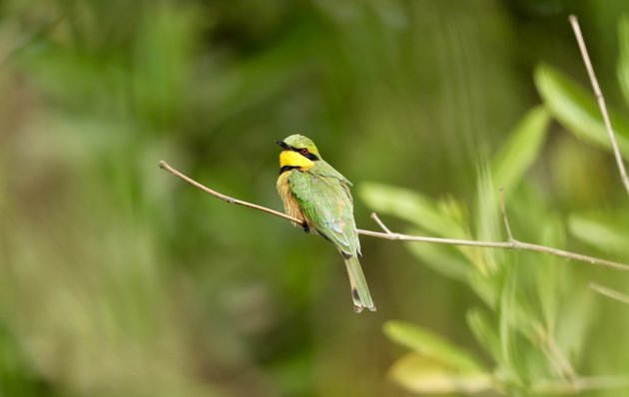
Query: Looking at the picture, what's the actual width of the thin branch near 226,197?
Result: Approximately 0.003 m
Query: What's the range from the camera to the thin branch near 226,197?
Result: Approximately 1.138 m
